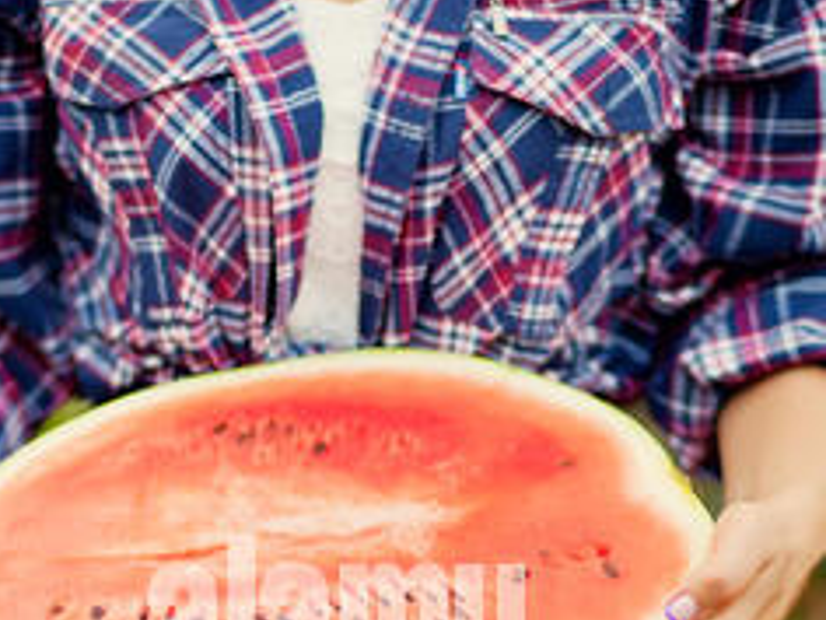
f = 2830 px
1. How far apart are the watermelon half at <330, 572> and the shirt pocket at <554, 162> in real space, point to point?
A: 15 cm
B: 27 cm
B
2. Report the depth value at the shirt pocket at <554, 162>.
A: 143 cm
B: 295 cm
A
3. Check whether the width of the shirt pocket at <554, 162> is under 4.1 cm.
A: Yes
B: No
B
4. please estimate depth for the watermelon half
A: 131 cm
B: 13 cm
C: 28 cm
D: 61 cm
A
